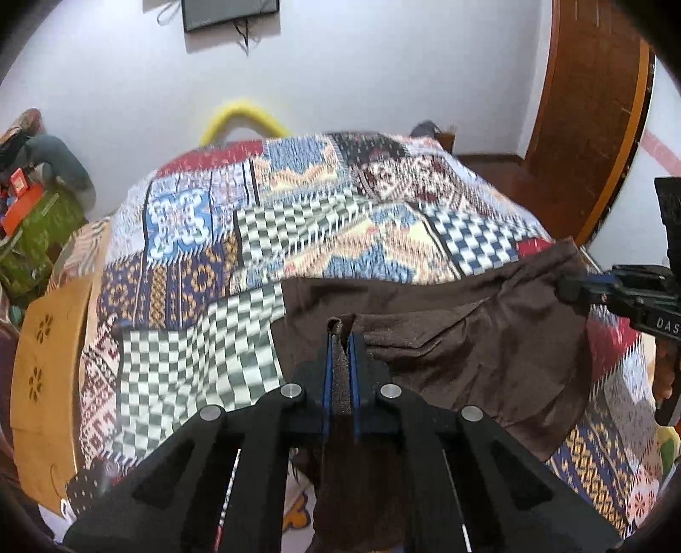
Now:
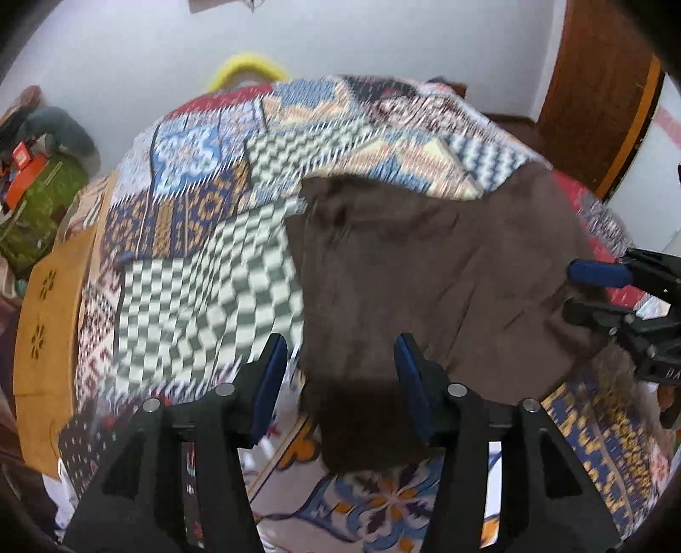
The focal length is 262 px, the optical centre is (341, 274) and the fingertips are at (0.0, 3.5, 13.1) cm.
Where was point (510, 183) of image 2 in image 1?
[494, 271]
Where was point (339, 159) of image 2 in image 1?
[326, 240]
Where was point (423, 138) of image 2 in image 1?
[409, 218]
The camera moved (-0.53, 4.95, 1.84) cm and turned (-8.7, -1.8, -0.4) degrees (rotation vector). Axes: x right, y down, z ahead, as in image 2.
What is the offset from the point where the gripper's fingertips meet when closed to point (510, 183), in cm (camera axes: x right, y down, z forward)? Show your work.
Same point in image 1: (494, 271)
Lens distortion: too large to triangulate
Estimated depth: about 21.2 cm
Right of the camera: about 17.0 cm
Down from the camera: about -9.1 cm
From the fingertips = (right, down, depth) - fingertips = (17.0, -9.1, 21.2) - (0.0, 3.5, 13.1) = (17.0, -12.6, 8.1) cm
Is that point where the fingertips would close? no
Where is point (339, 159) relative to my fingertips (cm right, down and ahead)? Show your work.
Same point in image 1: (326, 240)
Lens distortion: too large to triangulate
Estimated depth: about 30.1 cm
Right of the camera: about -0.2 cm
Down from the camera: about -14.2 cm
From the fingertips = (right, down, depth) - fingertips = (-0.2, -14.2, 30.1) - (0.0, 3.5, 13.1) = (-0.2, -17.7, 17.0) cm
Is that point where the fingertips would close? no
